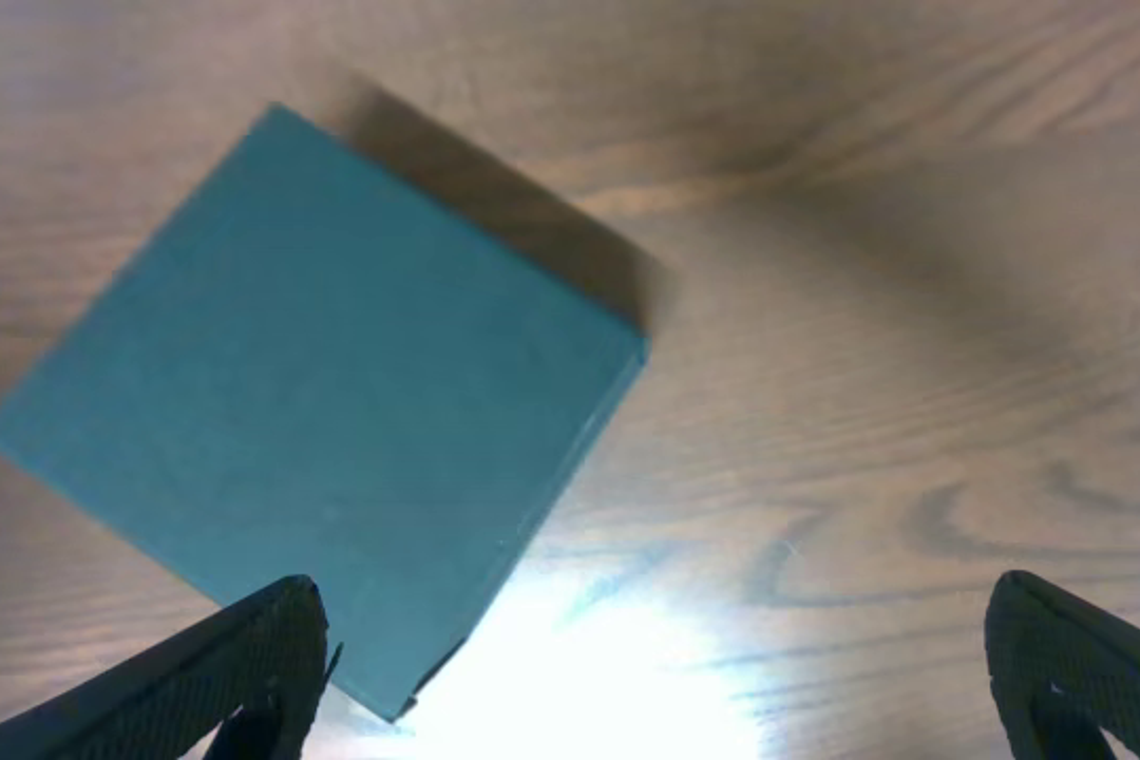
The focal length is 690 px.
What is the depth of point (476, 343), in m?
0.290
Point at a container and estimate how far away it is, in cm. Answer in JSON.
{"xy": [315, 402], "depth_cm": 28.7}
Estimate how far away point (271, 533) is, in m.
0.273
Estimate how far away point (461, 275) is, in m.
0.294
